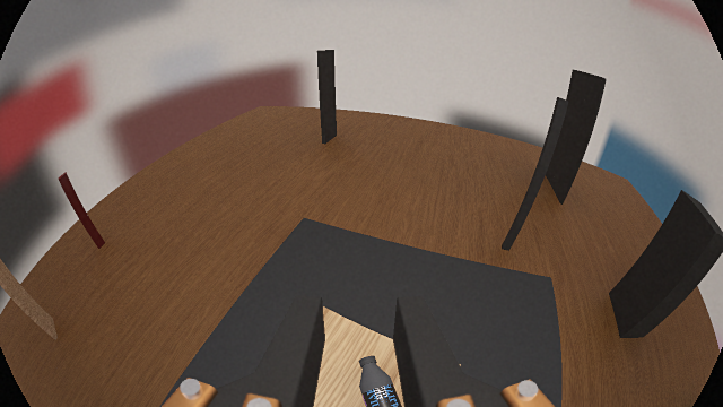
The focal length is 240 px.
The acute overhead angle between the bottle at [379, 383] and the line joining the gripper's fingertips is 74 degrees.
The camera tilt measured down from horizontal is 37 degrees.
